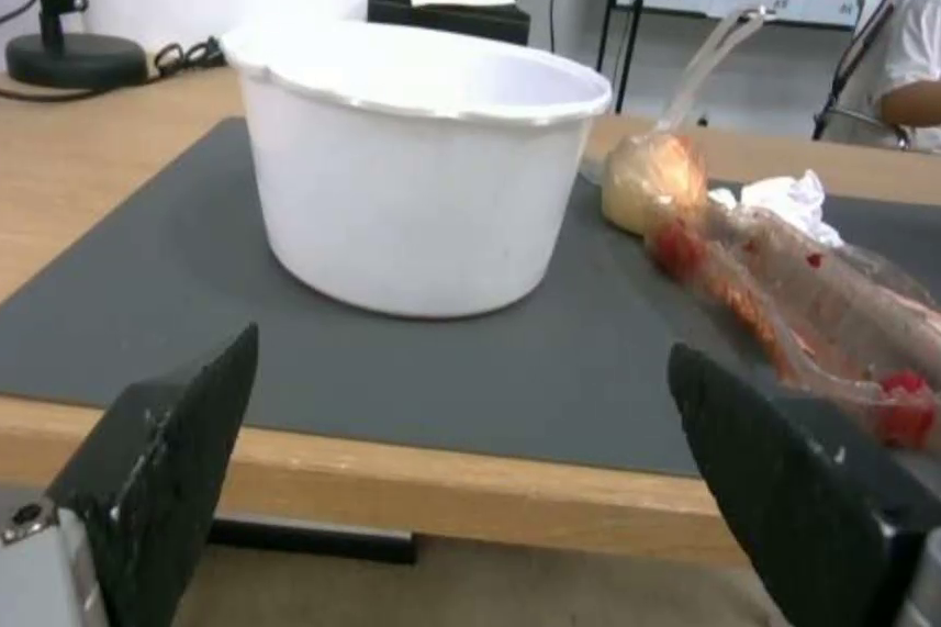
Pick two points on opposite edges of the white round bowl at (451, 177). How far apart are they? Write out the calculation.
Physical size ≈ 17.9 cm
Opposite edges: (252, 152), (570, 192)
Size in the image = sqrt((570 - 252)^2 + (192 - 152)^2) = 321 px
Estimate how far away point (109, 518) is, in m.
0.072
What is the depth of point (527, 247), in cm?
30.5
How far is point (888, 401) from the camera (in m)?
0.244
